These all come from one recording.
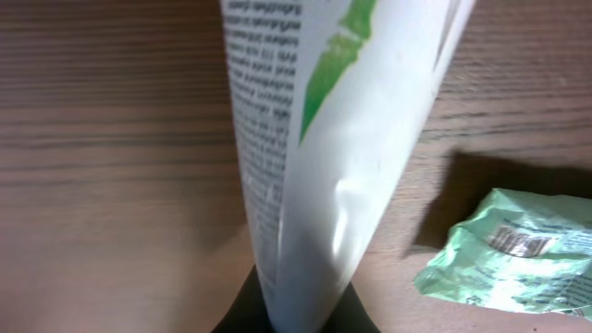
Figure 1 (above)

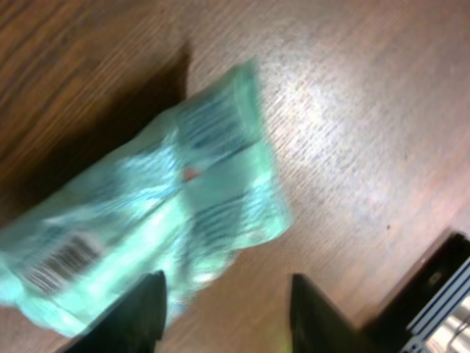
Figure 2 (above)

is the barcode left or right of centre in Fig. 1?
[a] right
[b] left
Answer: a
